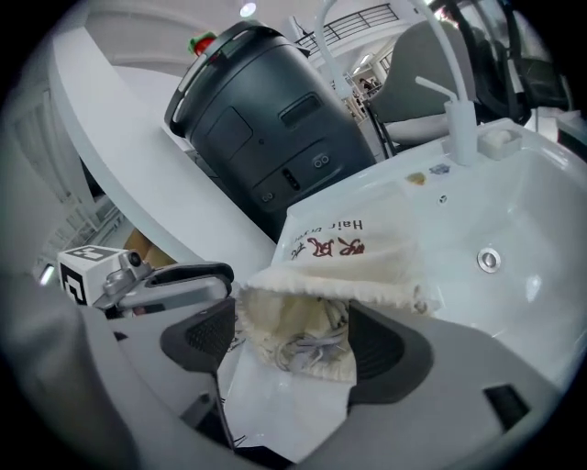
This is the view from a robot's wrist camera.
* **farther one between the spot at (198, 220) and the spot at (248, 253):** the spot at (248, 253)
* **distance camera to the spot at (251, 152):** 411 millimetres
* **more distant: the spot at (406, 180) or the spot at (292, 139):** the spot at (292, 139)
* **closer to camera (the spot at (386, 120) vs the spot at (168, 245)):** the spot at (168, 245)
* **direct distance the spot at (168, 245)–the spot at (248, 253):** 261 millimetres
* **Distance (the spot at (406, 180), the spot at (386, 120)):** 401 millimetres
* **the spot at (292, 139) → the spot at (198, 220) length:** 370 millimetres
